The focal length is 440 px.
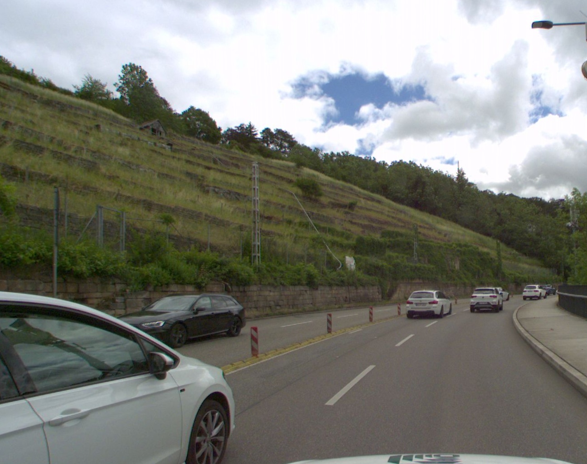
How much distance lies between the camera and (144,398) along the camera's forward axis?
3162mm

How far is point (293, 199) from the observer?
53991 millimetres

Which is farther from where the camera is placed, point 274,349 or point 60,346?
point 274,349

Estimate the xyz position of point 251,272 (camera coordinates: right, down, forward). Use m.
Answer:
(-1.90, 2.04, 23.80)

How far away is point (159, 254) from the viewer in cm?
2030

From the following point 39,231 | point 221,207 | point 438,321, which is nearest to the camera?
point 39,231

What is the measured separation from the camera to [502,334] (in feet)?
43.2

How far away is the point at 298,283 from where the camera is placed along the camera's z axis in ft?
94.2

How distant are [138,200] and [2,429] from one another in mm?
29022

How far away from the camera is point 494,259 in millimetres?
68938

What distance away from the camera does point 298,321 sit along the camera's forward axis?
21.9 m

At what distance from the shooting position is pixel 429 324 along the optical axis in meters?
17.9

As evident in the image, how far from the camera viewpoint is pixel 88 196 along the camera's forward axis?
2859 cm

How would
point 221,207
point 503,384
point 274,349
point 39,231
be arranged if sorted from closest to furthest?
point 503,384 → point 274,349 → point 39,231 → point 221,207

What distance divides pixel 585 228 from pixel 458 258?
38.0m

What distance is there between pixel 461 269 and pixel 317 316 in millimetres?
41957

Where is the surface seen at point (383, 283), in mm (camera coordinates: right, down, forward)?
(8539, 4723, 41276)

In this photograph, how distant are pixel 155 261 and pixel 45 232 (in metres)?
3.87

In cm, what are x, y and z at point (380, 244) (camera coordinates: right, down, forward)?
(941, 118, 4713)

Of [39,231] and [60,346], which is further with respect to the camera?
[39,231]

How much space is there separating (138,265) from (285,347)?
10.1 meters

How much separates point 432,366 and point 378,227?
173 feet

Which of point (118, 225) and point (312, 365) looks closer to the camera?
point (312, 365)
